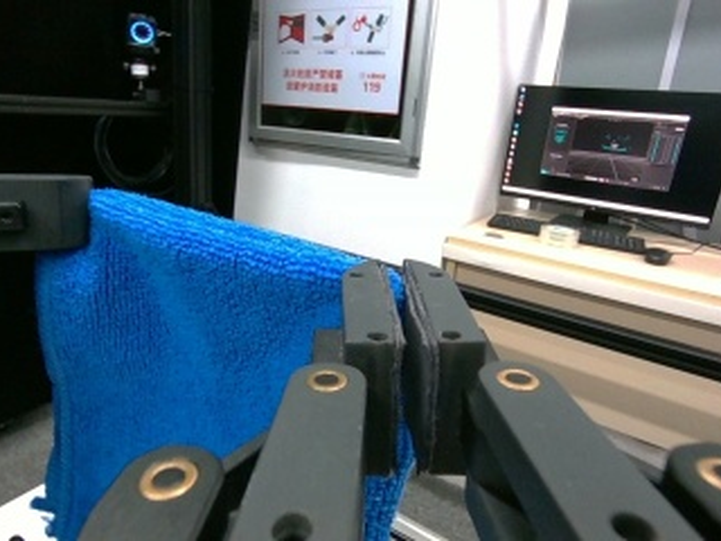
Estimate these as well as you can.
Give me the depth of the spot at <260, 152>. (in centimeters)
167.3
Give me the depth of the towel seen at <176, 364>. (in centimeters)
16.8
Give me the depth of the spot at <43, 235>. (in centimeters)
16.1
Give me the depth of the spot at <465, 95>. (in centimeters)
137.3
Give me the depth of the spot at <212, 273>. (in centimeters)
14.8
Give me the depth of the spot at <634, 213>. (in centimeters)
149.1
